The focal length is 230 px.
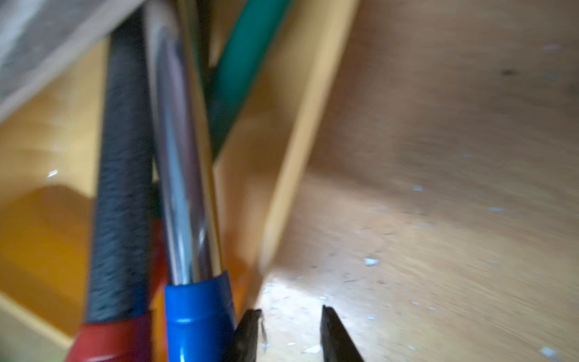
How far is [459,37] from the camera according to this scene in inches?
5.72

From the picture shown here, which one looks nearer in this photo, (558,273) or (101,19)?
(101,19)

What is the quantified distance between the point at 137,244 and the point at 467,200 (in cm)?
18.5

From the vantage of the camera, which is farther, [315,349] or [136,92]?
[315,349]

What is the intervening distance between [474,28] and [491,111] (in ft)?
0.155

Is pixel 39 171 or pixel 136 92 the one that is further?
pixel 39 171

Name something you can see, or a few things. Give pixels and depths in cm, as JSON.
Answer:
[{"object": "counter", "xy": [292, 289], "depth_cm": 17.8}]

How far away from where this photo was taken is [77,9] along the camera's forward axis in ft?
0.296

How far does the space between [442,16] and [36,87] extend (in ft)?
0.746

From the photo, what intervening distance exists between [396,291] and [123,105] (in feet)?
0.628

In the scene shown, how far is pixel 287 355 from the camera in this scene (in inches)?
7.19

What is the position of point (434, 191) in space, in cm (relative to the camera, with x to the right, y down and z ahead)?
(9.4, 0.6, 15.3)

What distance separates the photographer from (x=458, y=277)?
0.154m

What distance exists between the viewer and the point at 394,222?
0.523 ft

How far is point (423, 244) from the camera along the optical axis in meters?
0.157

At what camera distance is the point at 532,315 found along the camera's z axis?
0.482 ft

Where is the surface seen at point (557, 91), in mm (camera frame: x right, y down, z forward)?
(153, -47, 137)

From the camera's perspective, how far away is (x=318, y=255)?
0.172m
